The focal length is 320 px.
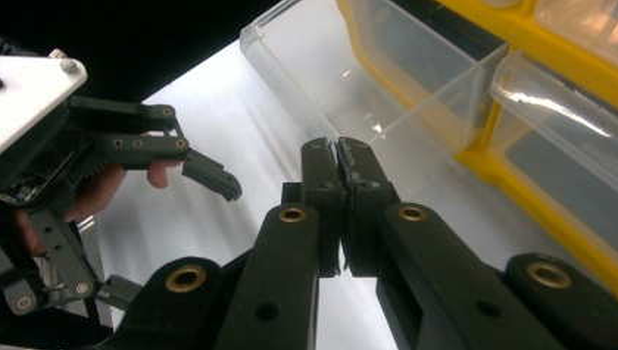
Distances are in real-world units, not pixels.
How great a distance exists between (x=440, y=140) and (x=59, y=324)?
461 mm

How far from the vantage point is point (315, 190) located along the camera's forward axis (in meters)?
0.083

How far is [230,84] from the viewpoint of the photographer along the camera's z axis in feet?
1.094

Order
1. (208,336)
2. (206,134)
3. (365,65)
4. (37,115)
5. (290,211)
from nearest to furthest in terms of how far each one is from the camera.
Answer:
(208,336) < (290,211) < (37,115) < (365,65) < (206,134)

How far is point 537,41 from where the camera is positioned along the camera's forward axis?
117mm

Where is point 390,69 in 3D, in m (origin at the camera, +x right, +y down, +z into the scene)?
(0.059, -0.076, 0.231)

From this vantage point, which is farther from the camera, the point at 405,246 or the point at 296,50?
the point at 296,50

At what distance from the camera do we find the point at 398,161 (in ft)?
0.534

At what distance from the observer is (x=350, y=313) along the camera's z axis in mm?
204

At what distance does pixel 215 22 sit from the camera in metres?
0.417

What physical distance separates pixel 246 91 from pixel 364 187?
0.875 feet

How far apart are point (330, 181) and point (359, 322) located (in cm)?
14.8

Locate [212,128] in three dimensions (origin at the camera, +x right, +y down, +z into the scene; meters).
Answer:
(-0.094, -0.045, 0.313)

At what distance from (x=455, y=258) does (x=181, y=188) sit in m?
0.271

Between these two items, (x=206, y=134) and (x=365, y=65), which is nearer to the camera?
(x=365, y=65)

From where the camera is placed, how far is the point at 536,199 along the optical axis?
0.178 metres

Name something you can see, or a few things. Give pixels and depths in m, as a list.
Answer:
- pulled-out drawer (381,74): 0.253 m

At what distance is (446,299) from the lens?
5.1 centimetres
